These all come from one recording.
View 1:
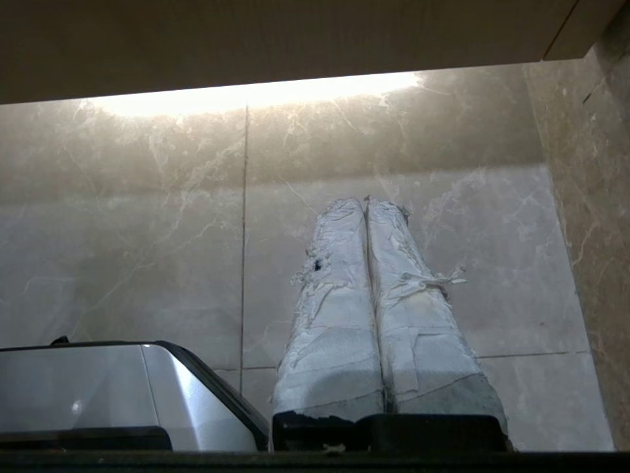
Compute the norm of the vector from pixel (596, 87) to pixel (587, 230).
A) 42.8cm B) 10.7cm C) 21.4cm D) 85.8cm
C) 21.4cm

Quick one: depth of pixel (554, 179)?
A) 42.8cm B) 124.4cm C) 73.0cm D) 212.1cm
C) 73.0cm

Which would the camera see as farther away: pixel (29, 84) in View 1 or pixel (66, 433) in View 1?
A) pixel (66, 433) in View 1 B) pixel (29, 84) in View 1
B) pixel (29, 84) in View 1

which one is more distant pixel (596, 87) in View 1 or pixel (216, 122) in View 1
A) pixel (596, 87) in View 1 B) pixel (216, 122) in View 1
B) pixel (216, 122) in View 1

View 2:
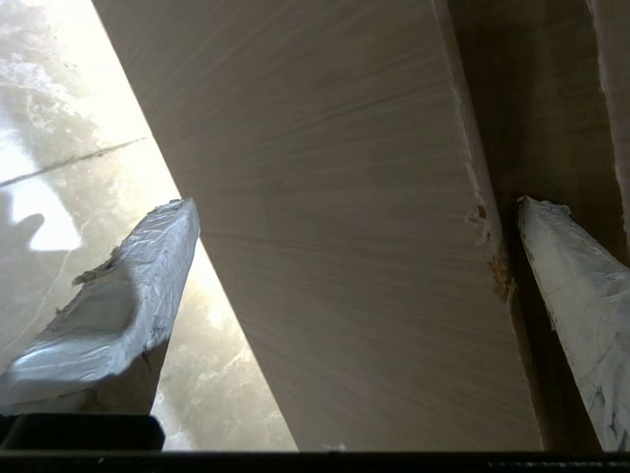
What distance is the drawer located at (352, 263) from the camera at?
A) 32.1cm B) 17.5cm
B) 17.5cm

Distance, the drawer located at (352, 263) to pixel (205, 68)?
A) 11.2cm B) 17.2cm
A) 11.2cm

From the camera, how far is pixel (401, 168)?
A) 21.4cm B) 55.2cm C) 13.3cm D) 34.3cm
C) 13.3cm

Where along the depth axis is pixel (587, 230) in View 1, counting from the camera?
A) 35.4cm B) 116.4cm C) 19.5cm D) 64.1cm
D) 64.1cm

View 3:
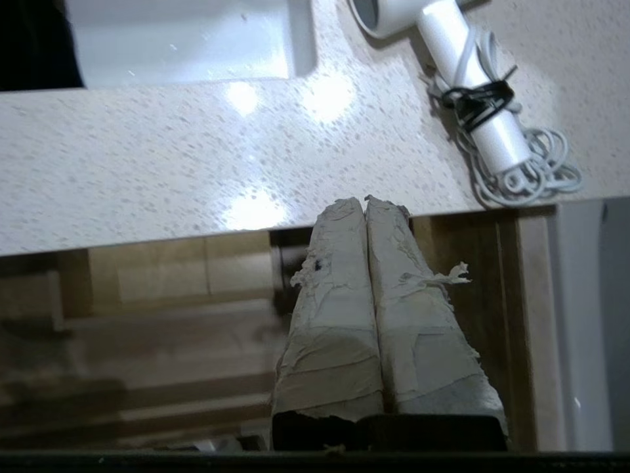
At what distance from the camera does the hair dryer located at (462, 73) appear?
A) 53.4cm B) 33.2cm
B) 33.2cm

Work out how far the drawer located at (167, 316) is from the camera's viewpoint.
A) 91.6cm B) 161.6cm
A) 91.6cm

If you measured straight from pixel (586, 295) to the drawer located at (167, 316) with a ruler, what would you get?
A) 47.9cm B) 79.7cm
B) 79.7cm

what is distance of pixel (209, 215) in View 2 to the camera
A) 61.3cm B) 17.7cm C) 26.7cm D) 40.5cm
C) 26.7cm

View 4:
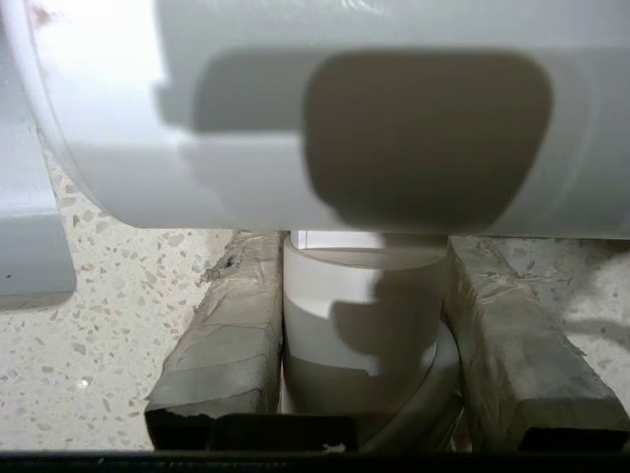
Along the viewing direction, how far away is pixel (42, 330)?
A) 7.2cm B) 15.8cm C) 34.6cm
B) 15.8cm

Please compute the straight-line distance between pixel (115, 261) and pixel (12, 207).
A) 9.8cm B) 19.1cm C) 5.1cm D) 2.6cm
B) 19.1cm

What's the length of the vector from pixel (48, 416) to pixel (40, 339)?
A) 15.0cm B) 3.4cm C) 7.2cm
B) 3.4cm

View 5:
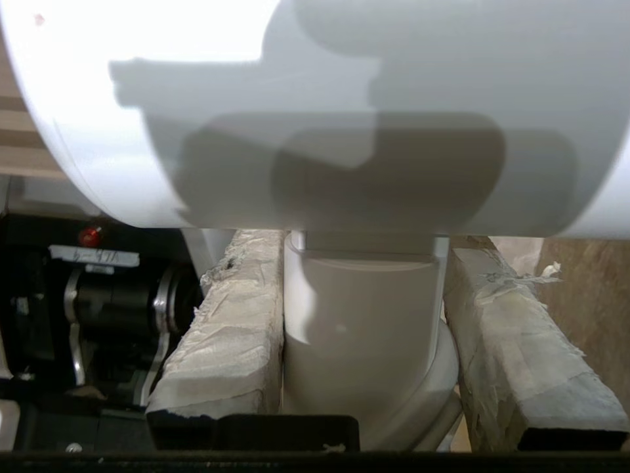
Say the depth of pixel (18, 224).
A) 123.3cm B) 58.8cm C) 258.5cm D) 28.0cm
B) 58.8cm

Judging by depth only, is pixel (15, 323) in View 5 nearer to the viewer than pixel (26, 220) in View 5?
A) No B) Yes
A) No

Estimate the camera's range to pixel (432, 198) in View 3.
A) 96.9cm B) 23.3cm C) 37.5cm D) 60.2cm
C) 37.5cm

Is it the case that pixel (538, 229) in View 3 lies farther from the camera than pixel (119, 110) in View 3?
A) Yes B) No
A) Yes

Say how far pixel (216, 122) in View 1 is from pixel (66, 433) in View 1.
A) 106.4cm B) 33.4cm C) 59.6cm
C) 59.6cm

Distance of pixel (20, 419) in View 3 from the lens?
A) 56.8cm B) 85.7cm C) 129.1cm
B) 85.7cm

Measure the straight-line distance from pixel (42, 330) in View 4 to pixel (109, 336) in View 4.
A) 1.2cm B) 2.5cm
B) 2.5cm

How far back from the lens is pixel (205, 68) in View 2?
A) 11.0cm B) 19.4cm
B) 19.4cm

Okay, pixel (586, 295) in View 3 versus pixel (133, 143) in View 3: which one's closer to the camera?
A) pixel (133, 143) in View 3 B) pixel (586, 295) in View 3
A) pixel (133, 143) in View 3

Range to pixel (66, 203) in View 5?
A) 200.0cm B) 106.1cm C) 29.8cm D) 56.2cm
D) 56.2cm

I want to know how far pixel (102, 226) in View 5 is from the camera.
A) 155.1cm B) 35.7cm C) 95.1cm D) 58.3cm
D) 58.3cm

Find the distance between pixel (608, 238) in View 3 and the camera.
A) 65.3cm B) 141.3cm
A) 65.3cm

